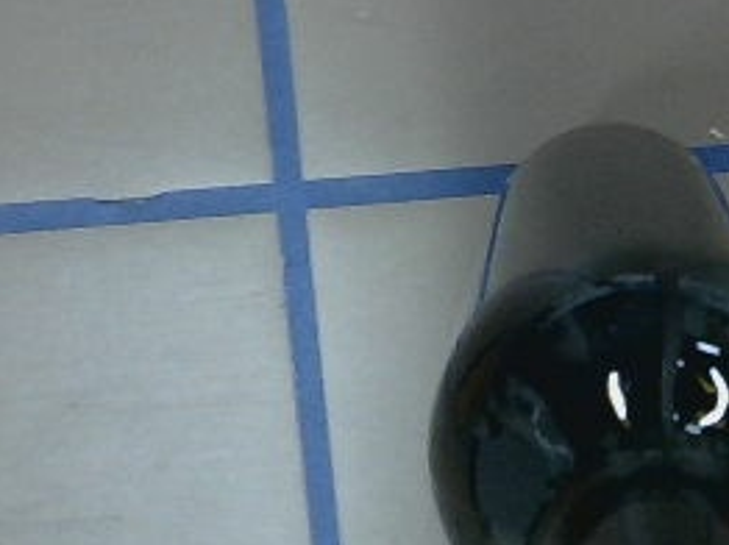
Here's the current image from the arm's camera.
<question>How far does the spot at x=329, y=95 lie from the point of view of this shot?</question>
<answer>0.433 m</answer>
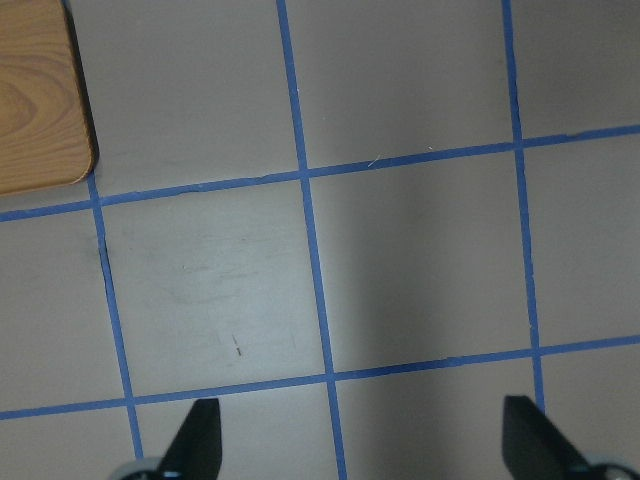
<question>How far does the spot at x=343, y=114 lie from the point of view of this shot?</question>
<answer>0.515 m</answer>
